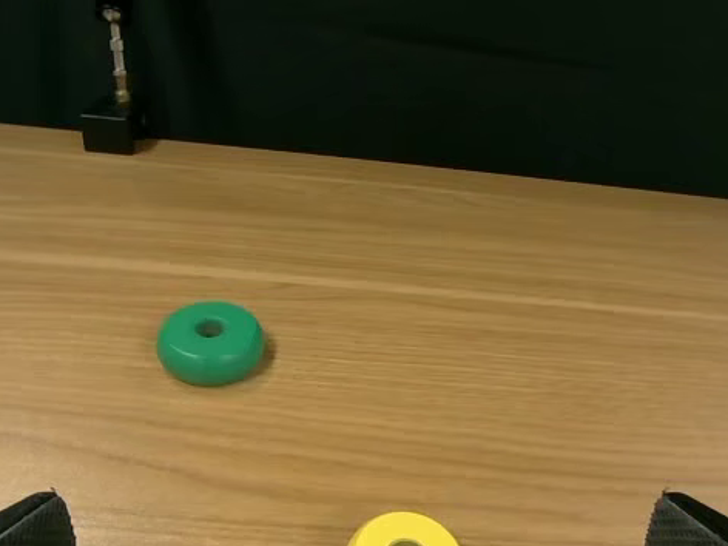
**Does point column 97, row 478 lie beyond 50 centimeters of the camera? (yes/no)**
No

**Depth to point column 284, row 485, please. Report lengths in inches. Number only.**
10.6

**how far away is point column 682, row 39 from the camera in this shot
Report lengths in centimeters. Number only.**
64.2

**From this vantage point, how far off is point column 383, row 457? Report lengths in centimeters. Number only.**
28.9

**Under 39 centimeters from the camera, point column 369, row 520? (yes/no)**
Yes

